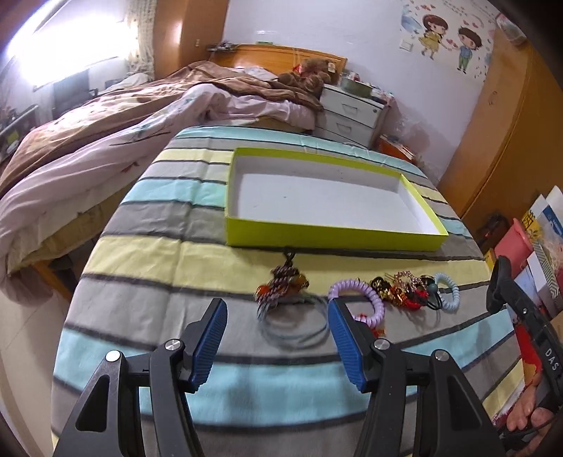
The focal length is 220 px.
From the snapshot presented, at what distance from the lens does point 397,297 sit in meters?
0.180

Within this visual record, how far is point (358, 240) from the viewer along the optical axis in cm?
20.7

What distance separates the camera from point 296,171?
30.3 centimetres

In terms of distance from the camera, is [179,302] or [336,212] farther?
[336,212]

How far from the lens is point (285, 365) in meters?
0.136

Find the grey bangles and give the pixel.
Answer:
[292,323]

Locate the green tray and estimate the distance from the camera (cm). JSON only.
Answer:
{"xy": [331, 236], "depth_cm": 19.7}

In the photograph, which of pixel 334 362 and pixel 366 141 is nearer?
pixel 334 362

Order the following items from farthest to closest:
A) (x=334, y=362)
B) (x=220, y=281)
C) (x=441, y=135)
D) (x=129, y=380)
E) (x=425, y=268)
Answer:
(x=441, y=135)
(x=425, y=268)
(x=220, y=281)
(x=334, y=362)
(x=129, y=380)

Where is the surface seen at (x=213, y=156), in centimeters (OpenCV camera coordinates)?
(-10.2, -13.9, 30.6)

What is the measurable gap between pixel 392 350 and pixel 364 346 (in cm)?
1.2

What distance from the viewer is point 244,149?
27.2 centimetres

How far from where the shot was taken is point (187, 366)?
0.066 metres

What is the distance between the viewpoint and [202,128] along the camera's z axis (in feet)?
1.234

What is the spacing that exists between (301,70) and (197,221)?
5.391 ft

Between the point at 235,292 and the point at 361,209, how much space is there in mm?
198

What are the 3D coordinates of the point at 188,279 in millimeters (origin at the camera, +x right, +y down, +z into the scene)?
(-75, 27, 165)

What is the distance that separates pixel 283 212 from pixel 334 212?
6.5cm
